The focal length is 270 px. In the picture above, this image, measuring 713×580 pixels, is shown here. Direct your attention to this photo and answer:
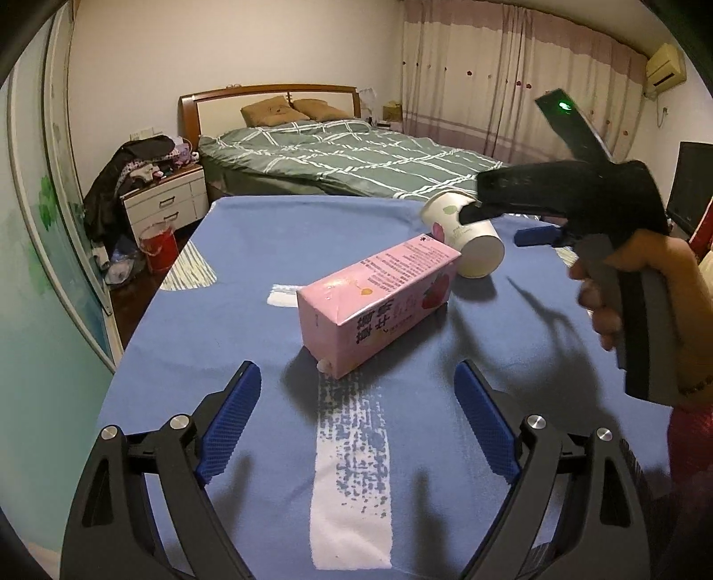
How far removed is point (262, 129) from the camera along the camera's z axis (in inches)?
64.43

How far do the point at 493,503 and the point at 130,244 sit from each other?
1963 millimetres

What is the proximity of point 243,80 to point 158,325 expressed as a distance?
94.21 inches

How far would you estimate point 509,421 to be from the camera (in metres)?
0.069

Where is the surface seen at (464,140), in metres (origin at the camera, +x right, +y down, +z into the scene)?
(1.250, -1.731, 2.569)

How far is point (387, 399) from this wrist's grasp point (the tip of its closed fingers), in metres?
0.046

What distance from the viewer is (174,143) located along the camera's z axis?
4.320ft

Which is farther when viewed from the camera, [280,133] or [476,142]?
[476,142]

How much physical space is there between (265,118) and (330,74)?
1.071 meters

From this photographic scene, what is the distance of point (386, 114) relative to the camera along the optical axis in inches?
117.51

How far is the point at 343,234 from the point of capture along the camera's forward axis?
0.964 feet

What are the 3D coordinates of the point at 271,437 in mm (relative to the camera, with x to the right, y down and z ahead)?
(-46, 80, 134)

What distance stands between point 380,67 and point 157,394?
3680 millimetres

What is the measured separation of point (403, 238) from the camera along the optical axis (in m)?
0.301

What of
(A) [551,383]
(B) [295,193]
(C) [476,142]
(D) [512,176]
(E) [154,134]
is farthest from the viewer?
(C) [476,142]

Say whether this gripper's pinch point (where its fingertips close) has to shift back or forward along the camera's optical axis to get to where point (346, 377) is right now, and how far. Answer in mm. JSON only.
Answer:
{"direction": "forward", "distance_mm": 39}

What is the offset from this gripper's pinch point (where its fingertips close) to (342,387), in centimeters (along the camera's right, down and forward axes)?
(-0.7, 2.3, 3.3)

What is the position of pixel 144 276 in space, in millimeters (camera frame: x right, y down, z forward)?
(-1327, -113, 1367)

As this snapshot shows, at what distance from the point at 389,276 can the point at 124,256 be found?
187.2cm

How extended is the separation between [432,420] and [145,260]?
6.083ft

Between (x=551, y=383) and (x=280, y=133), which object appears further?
(x=280, y=133)

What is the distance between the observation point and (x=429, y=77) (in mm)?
2391

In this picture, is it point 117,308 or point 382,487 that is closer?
point 382,487

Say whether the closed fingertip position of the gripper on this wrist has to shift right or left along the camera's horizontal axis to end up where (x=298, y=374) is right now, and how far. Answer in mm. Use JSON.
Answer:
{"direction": "left", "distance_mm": 35}

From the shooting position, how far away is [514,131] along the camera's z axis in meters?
2.158

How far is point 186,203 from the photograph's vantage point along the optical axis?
1495 mm

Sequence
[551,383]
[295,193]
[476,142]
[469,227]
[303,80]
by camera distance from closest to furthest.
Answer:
1. [551,383]
2. [469,227]
3. [295,193]
4. [303,80]
5. [476,142]
